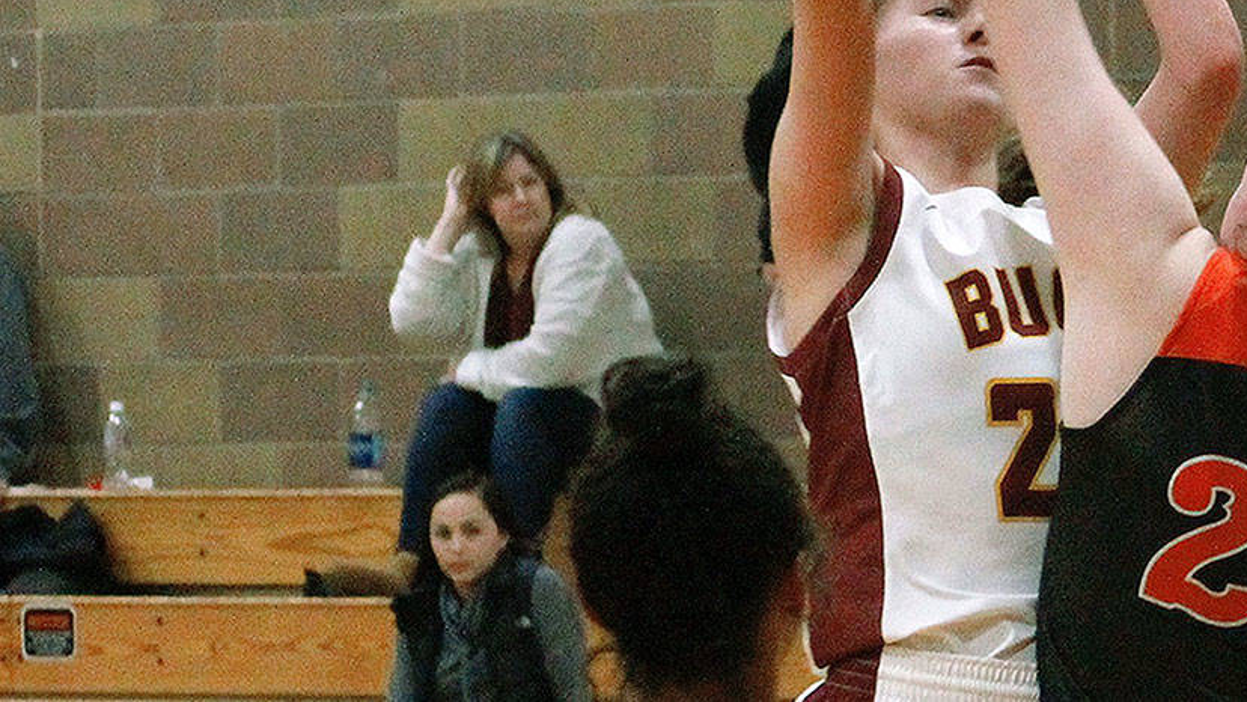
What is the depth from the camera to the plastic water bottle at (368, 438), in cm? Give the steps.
Edge pixels: (366, 380), (366, 484)
Real size across the view ≈ 29.6 cm
Size in pixels = 484 - 380 = 104 px
Focal length ≈ 4830 px
Distance from the camera = focal length · real size / size in pixels = 4830 · 29.6 / 104 = 1374.7 cm
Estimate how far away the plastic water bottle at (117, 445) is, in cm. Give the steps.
Edge pixels: (117, 400), (116, 491)
Real size across the view ≈ 26.4 cm
Size in pixels = √((117 - 116)² + (491 - 400)²) = 91 px
Distance from the camera = focal length · real size / size in pixels = 4830 · 26.4 / 91 = 1401.2 cm
